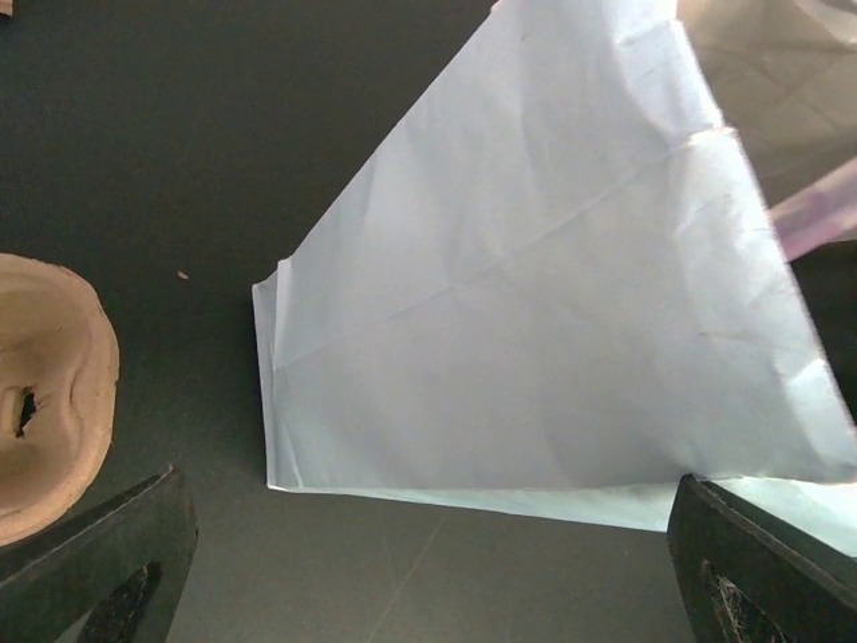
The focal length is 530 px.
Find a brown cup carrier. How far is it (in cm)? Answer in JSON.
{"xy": [58, 338], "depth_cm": 21.8}
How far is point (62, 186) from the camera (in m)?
0.269
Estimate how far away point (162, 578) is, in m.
0.084
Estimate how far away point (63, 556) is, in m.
0.063
